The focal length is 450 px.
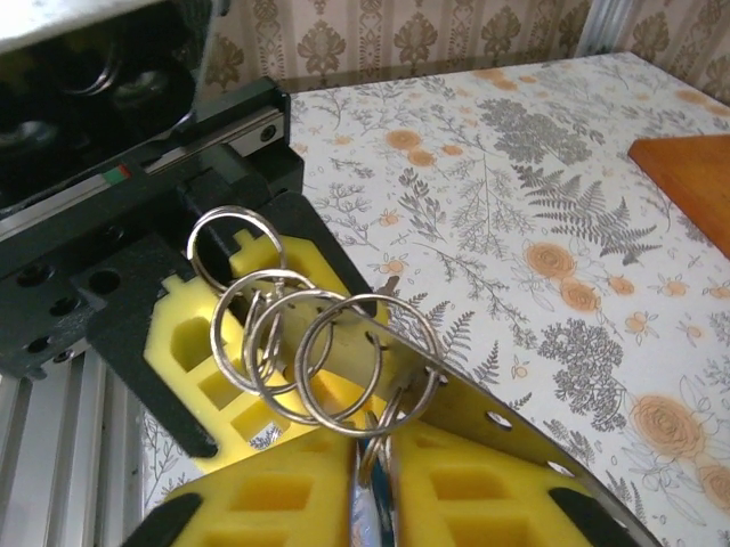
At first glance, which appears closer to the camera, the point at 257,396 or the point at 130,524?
the point at 257,396

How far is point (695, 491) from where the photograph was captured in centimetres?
24.9

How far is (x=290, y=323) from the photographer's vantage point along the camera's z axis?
0.096m

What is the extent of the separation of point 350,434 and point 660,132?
596mm

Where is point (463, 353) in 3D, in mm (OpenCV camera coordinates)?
(66, 56, 308)

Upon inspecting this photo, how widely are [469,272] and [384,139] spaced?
0.210m

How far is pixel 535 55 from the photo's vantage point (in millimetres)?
732

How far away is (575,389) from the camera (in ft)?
0.956

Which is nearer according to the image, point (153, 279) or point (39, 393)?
point (153, 279)

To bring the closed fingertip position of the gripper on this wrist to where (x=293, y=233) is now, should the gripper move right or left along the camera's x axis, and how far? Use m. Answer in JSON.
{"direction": "left", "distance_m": 0.020}

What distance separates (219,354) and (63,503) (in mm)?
228

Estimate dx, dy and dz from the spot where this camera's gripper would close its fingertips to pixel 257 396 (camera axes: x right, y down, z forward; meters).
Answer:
(-0.026, -0.008, 0.006)

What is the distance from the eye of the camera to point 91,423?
0.271m

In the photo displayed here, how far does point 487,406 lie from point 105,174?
10.0cm

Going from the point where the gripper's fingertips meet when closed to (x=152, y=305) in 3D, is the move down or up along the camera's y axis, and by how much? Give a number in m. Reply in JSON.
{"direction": "up", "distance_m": 0.028}

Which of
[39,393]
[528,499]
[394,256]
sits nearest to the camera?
[528,499]

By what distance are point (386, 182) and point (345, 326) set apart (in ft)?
1.212

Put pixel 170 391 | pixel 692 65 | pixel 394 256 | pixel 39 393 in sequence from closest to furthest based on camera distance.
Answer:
pixel 170 391
pixel 39 393
pixel 394 256
pixel 692 65

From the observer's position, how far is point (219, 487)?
66 millimetres

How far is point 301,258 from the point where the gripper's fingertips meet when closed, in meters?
0.047

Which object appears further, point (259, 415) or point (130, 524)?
point (130, 524)

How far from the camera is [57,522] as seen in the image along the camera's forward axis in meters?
0.235

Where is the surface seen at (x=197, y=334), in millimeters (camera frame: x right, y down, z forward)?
(-39, 14, 101)

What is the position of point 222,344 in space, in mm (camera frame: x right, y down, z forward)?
(-32, 16, 97)

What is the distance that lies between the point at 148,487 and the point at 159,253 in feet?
0.668

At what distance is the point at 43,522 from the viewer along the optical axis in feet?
0.768

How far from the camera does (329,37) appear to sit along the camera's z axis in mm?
611
